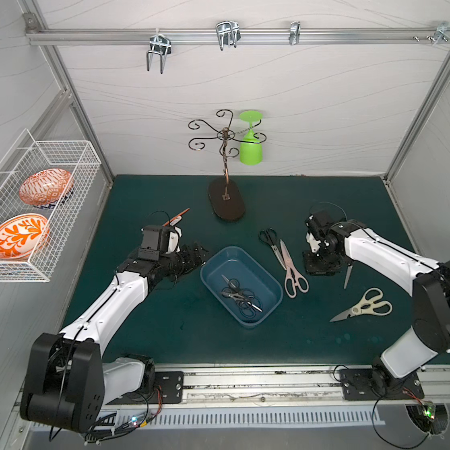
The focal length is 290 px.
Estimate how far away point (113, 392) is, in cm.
53.6
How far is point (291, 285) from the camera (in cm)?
93.0
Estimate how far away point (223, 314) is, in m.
0.827
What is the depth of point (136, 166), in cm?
121.7
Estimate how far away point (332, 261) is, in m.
0.749
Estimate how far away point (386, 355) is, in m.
0.649
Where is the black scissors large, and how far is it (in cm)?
(267, 234), 104.8 cm
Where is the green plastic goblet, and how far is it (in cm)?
(250, 147), 100.7 cm
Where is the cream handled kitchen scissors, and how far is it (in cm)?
(342, 316), 86.7 cm
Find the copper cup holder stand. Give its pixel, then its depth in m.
(226, 197), 1.147 m
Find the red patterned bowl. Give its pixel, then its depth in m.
(44, 188), 0.739 m
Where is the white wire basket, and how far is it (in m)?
(20, 226), 0.649 m
